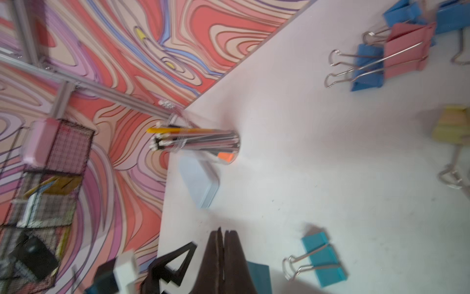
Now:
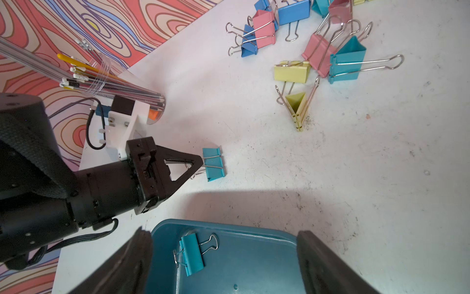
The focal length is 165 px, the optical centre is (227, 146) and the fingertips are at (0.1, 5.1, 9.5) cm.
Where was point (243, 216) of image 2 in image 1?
out of view
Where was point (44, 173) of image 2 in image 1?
out of view
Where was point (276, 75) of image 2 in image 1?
[439, 133]
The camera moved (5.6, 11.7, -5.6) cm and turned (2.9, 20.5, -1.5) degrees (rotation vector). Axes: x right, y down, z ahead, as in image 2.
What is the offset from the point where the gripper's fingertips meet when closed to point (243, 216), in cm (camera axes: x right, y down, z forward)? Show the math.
Same point in image 1: out of view, so can't triangulate
Depth by eye: about 25.7 cm
Right of the camera: about 2.4 cm
Down from the camera: about 10.1 cm
From the fingertips = (right, down, depth) - fingertips = (2.4, 10.1, 25.7) - (0.1, 5.1, 9.5) = (2.3, 5.0, 16.2) cm
Is that point where the fingertips would close? no
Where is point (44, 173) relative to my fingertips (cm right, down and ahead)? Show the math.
Same point in image 1: out of view, so can't triangulate
Depth by eye: about 13.7 cm
Right of the camera: about -15.3 cm
Down from the camera: about 2.0 cm
From the fingertips = (right, down, depth) - fingertips = (-15.3, 2.0, 13.7) - (0.1, 5.1, 9.5) = (-15.4, -3.1, 4.2) cm
Is that point where the fingertips would close? no
